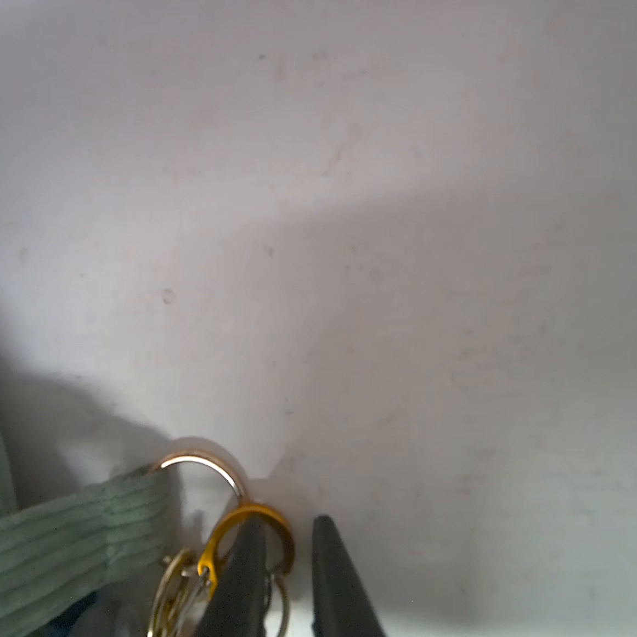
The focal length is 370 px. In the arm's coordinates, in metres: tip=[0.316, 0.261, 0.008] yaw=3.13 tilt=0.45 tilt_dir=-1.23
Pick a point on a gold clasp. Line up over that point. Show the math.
Gold clasp: at (286, 536)
Going straight down, the gripper lands at: (288, 536)
Offset right in the picture ≈ 0.001 m
Offset up in the picture ≈ 0.003 m
Picture right, in the arm's axes = (cos(yaw), sin(yaw)) = (cos(3.13), sin(3.13)) = (-1.000, 0.012)
Picture up, in the arm's axes = (-sin(yaw), cos(yaw)) = (-0.012, -1.000)
Move = offset right · picture right + offset up · picture up = 0.001 · (-1.000, 0.012) + 0.003 · (-0.012, -1.000) = (-0.001, -0.003) m
Goal = tip + move = (0.316, 0.261) + (-0.001, -0.003) = (0.315, 0.258) m
Distance to move = √((-0.001)² + (-0.003)²) = 0.003 m
Lined up already (within 0.02 m)? 0.003 < 0.02, so yes
